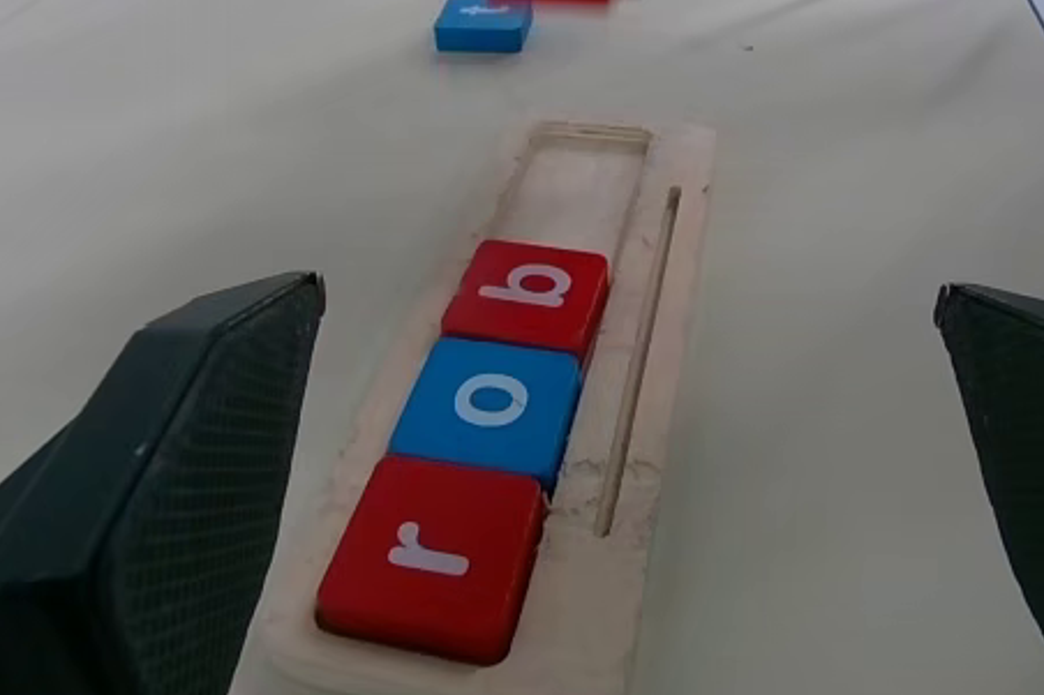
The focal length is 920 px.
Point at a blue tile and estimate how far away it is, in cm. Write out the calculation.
Pixel: (488, 405)
Endpoints: (413, 387), (568, 424)
Apparent size = sqrt((568 - 413)**2 + (424 - 387)**2) = 159 px
Actual size ~ 3.2 cm
Distance from the camera = focal length * actual size / apparent size = 920 * 3.2 / 159 = 18.5 cm
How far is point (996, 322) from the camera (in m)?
0.089
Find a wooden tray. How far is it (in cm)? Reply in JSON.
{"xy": [617, 192], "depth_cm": 26.0}
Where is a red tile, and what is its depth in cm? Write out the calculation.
Pixel: (433, 562)
Endpoints: (345, 535), (528, 575)
Apparent size = sqrt((528 - 345)**2 + (575 - 535)**2) = 187 px
Actual size ~ 3.3 cm
Distance from the camera = focal length * actual size / apparent size = 920 * 3.3 / 187 = 16.2 cm
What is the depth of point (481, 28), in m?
0.328
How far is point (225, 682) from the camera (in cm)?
7.6
